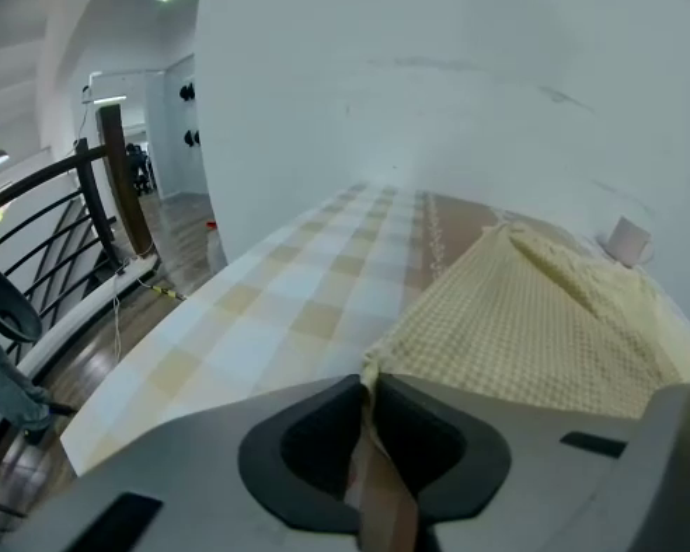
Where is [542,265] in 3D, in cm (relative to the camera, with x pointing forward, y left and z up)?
(20.7, -25.1, 1.3)

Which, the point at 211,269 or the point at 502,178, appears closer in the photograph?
the point at 502,178

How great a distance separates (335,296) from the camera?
17.0 centimetres

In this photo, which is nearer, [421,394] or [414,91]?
[421,394]

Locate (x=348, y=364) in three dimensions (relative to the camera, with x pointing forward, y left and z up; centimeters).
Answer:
(12.2, -0.2, -5.4)

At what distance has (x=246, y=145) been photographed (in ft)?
1.764

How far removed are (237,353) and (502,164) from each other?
54.7 cm

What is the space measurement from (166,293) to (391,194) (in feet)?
5.640

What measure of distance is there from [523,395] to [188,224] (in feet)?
10.019

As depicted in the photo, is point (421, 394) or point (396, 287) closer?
point (421, 394)

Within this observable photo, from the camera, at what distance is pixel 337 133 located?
17.57 inches

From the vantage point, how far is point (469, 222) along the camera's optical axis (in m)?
0.316

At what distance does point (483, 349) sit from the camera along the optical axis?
12.5 centimetres

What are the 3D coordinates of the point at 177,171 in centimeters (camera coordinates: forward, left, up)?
(308.2, 304.9, 186.0)

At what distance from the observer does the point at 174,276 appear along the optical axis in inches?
59.12

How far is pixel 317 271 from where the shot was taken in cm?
19.8

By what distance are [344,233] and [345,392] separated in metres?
0.204

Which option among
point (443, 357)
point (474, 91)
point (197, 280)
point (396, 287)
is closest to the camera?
point (443, 357)

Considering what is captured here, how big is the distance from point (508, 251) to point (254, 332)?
1.021 ft

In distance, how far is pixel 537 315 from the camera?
0.484ft

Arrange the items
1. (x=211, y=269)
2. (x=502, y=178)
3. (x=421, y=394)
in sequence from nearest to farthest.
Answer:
(x=421, y=394)
(x=502, y=178)
(x=211, y=269)

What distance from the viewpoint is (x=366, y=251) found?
228 millimetres

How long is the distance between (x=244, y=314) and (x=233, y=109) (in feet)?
2.158
